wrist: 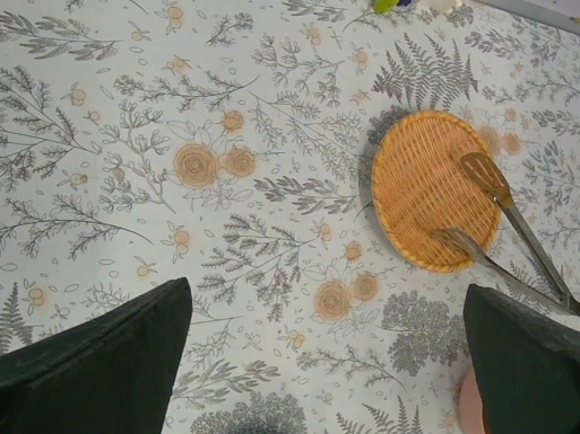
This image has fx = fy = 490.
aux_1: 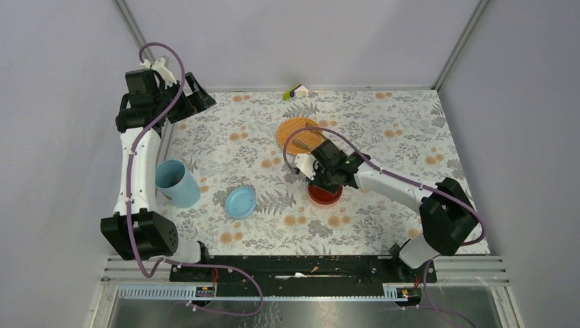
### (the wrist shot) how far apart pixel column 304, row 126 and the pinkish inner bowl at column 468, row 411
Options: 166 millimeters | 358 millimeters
358 millimeters

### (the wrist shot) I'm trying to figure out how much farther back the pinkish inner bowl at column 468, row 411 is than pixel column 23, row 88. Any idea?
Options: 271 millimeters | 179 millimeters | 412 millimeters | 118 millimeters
118 millimeters

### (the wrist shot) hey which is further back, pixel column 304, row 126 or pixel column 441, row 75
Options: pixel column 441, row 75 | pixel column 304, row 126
pixel column 441, row 75

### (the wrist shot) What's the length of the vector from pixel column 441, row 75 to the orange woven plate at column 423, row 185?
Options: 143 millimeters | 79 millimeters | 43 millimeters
143 millimeters

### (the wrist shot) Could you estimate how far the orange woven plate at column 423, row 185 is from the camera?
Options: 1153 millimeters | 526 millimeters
526 millimeters

